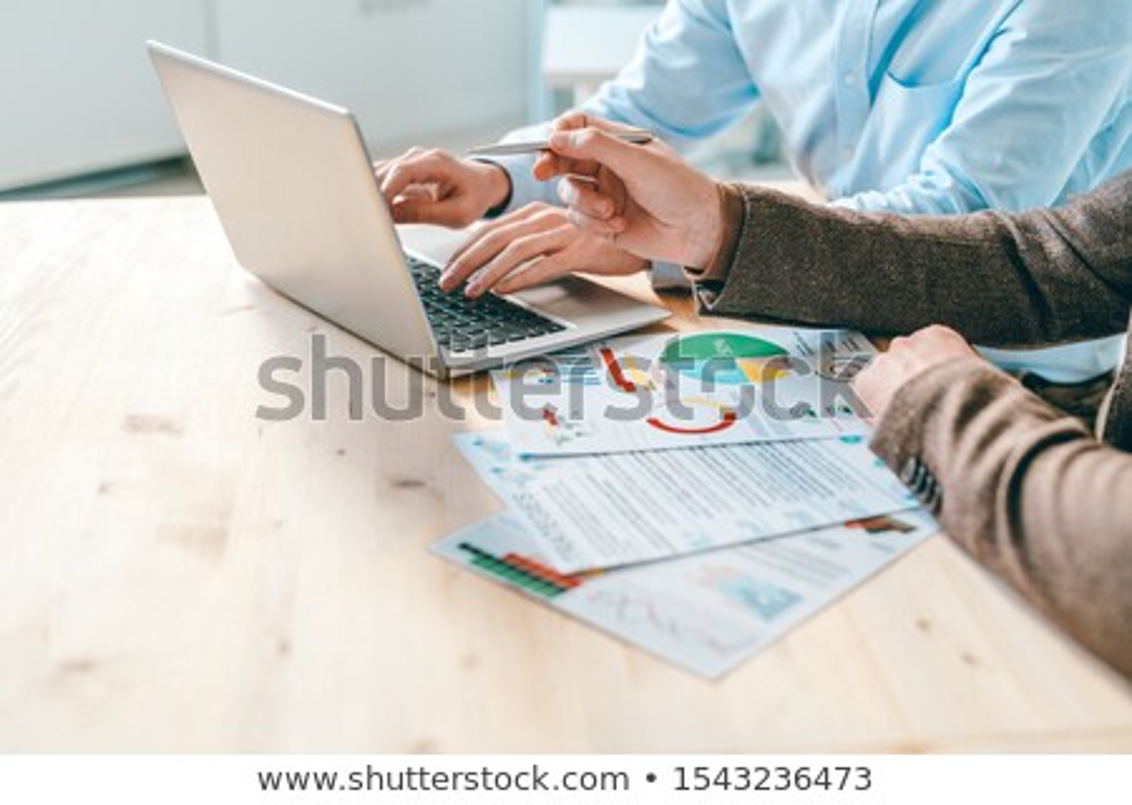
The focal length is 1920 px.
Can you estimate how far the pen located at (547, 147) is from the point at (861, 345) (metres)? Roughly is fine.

Looks like 0.3 metres.

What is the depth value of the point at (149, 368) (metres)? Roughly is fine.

I'd say 1.4 metres.

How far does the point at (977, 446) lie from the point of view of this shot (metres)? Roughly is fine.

Roughly 1.2 metres from the viewpoint.

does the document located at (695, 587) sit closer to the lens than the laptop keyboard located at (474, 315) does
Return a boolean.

true

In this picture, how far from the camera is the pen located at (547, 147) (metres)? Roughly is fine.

Depth: 1.4 metres.

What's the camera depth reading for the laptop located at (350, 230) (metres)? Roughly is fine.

Roughly 1.3 metres.

